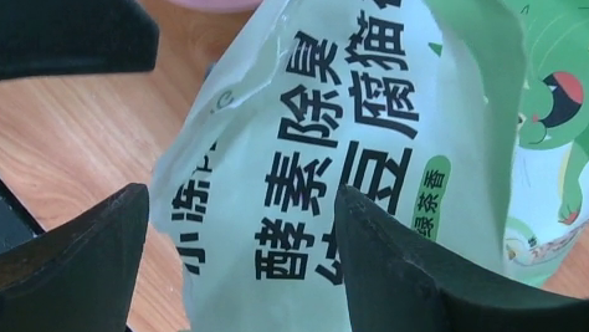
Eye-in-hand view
Determine the axial distance between the fingertips and the bag at column 382, row 77. (Unit: millimetres) Just the number. -> 60
The bag at column 382, row 77, relative to the gripper: left side or right side? -> right
